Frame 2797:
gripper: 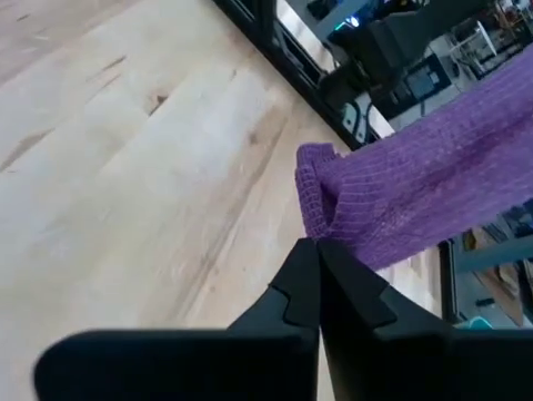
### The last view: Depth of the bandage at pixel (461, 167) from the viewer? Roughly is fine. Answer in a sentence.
The z-distance from the camera to the bandage at pixel (461, 167) is 12 centimeters.

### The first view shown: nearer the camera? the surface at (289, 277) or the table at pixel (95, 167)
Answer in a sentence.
Comparing the surface at (289, 277) and the table at pixel (95, 167), the smaller distance from the camera belongs to the surface at (289, 277).

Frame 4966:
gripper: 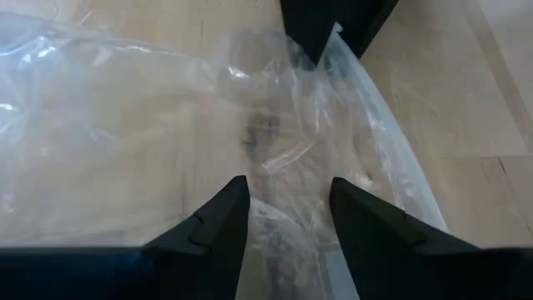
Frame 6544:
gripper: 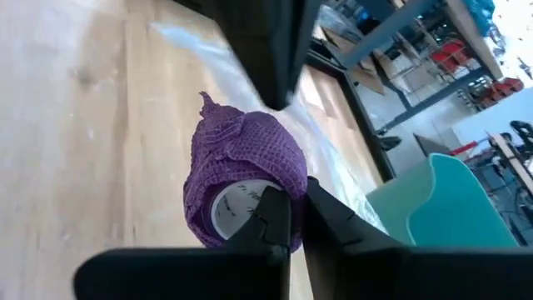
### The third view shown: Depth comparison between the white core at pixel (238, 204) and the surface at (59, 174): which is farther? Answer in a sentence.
Comparing the surface at (59, 174) and the white core at pixel (238, 204), the more distant object is the surface at (59, 174).

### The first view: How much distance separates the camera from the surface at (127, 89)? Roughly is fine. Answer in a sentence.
The depth at the surface at (127, 89) is 34 centimeters.

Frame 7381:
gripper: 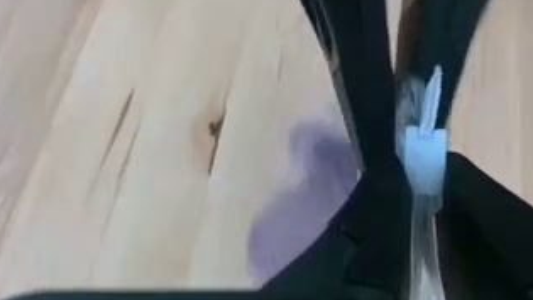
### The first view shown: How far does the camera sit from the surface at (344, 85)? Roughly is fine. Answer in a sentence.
The distance between the lens and the surface at (344, 85) is 52 centimeters.

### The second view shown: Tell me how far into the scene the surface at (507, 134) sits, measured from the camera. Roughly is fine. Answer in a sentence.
Looking through the camera, the surface at (507, 134) is about 11 centimeters away.

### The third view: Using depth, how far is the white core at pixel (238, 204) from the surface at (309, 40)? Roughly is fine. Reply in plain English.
Straight-line distance, the white core at pixel (238, 204) to the surface at (309, 40): 7 centimeters.

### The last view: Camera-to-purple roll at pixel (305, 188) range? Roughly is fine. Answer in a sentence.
Looking through the camera, the purple roll at pixel (305, 188) is about 31 centimeters away.

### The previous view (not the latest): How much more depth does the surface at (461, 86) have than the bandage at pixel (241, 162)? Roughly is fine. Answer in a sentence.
Measured from the camera, the surface at (461, 86) sits behind the bandage at pixel (241, 162) by 189 centimeters.

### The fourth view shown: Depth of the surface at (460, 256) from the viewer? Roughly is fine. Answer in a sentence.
The camera is separated from the surface at (460, 256) by 8 centimeters.

